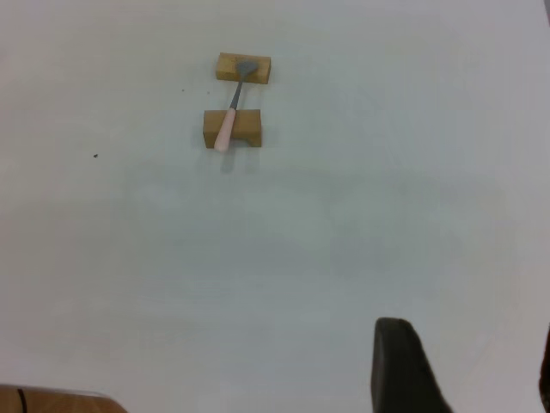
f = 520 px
- What is the Euclidean distance between pixel 53,167 and pixel 325,193? [mm]
- 294 mm
- Estimate the true distance between pixel 211,322 and pixel 43,365. [mm]
- 153 mm
- Pixel 144,98 and pixel 396,354: which of them is farther from the lens?
- Pixel 144,98
- Estimate the depth separation of pixel 53,167 relative to pixel 211,322. [mm]
- 82 mm
- Estimate how far from the lens pixel 43,365 is. [mm]
- 471 mm
- Work out how far pixel 325,193 is from the camera's viewpoint. [mm]
- 553 mm
- Pixel 114,293 closer than 900 mm to the lens? Answer yes or no.
- Yes
